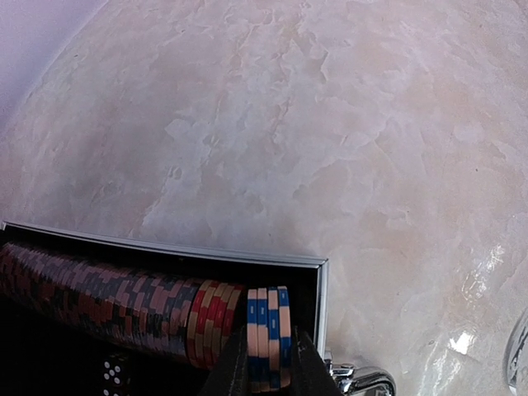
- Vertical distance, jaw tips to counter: 4cm.
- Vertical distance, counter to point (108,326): 4cm.
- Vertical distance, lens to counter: 15cm.
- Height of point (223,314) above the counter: 4cm.
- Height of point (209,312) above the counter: 4cm.
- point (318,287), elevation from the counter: 3cm.
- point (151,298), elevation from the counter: 4cm.
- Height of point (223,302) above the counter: 4cm.
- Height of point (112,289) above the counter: 4cm.
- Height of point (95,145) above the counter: 0cm.
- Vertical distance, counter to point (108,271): 4cm.
